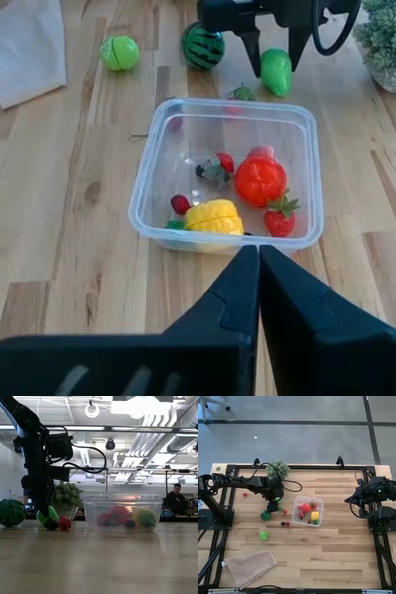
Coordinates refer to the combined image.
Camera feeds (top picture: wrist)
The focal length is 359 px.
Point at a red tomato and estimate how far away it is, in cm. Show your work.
Position in the image: (260, 180)
Endpoints: (238, 194), (281, 166)
Apparent size = √((281 - 238)² + (194 - 166)²) = 51 px
True size ≈ 5.4 cm
Depth = focal length × true size / apparent size = 359 × 5.4 / 51 = 38.0 cm
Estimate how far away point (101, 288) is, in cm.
33.9
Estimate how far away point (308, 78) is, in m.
0.52
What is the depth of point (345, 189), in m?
0.41
